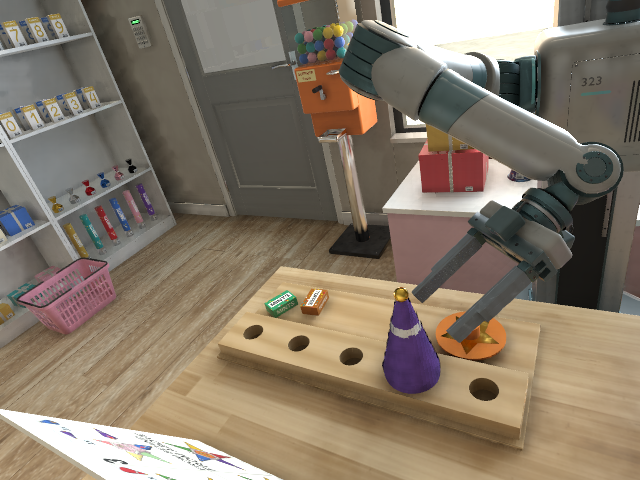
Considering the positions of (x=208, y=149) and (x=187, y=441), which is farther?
(x=208, y=149)

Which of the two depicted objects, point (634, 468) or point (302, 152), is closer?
point (634, 468)

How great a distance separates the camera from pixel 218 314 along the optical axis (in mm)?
2213

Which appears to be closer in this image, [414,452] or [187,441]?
[414,452]

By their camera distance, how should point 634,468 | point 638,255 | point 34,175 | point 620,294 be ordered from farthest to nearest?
point 34,175 > point 638,255 > point 620,294 > point 634,468

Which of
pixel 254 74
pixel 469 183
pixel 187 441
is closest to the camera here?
pixel 187 441

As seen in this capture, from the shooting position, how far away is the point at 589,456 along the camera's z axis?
1.634 feet

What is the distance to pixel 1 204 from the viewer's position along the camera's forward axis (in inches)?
103.34

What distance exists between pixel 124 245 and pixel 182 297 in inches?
33.85

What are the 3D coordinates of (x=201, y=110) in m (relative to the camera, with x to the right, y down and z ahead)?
(-0.805, -0.880, 2.866)

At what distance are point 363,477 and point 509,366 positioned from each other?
267 millimetres

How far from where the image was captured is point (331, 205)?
2.77 meters

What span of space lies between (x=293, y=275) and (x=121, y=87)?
2.81 metres

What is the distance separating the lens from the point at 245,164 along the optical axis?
9.650 feet

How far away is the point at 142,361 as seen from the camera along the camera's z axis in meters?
2.02

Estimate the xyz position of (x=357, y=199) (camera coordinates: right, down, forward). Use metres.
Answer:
(0.208, -0.225, 2.339)

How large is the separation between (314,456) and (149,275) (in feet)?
7.95

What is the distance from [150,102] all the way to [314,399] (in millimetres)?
2938

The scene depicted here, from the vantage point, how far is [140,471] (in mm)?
352

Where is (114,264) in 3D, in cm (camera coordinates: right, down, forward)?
(-141.9, 16.9, 291.5)

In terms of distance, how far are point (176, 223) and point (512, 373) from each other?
3.11 metres

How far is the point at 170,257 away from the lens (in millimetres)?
2887

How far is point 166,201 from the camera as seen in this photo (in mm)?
3243
